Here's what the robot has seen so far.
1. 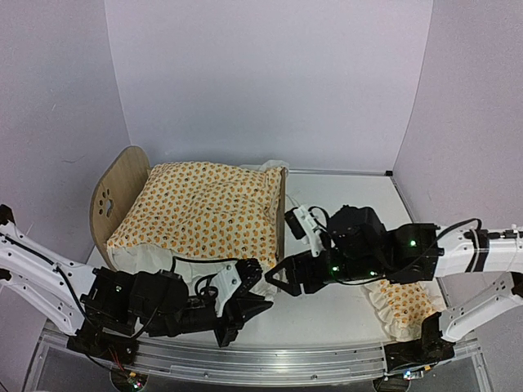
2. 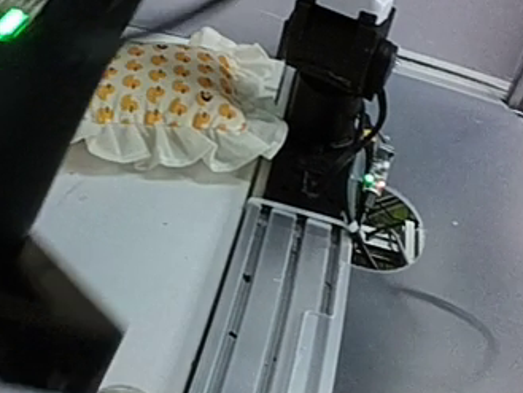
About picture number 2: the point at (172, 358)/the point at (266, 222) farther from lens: The point at (266, 222).
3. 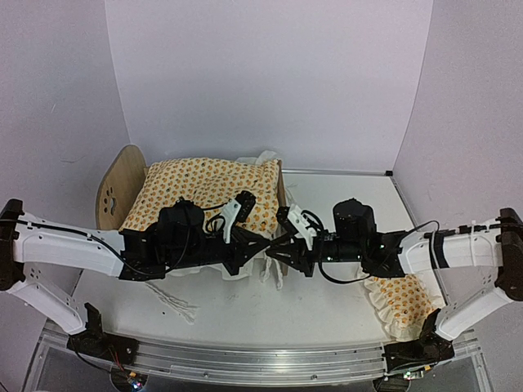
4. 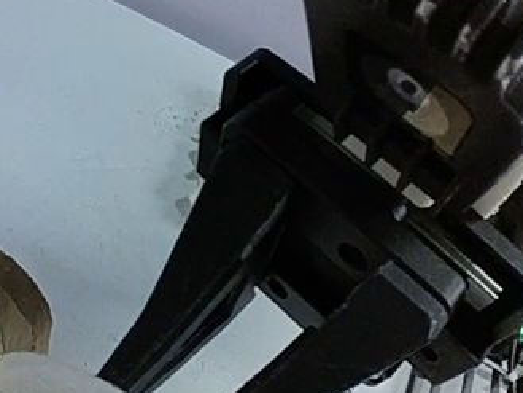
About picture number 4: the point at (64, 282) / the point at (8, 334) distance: 16.5 centimetres.
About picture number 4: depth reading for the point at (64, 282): 35.5 centimetres.
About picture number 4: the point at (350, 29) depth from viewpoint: 7.1 centimetres.
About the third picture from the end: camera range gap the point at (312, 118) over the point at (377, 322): 8.6 centimetres.
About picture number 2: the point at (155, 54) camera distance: 48.4 centimetres.
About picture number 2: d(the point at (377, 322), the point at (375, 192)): 12.4 centimetres.
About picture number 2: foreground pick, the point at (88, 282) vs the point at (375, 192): The point at (88, 282).
